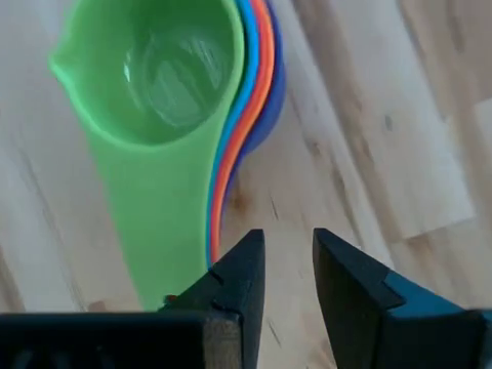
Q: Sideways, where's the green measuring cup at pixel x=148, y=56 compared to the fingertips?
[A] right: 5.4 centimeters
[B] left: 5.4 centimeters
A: B
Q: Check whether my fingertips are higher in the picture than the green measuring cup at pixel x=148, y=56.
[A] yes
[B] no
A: B
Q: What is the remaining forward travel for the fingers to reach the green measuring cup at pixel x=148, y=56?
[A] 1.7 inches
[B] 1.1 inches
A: A
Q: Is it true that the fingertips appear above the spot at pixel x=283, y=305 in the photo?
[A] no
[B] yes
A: B
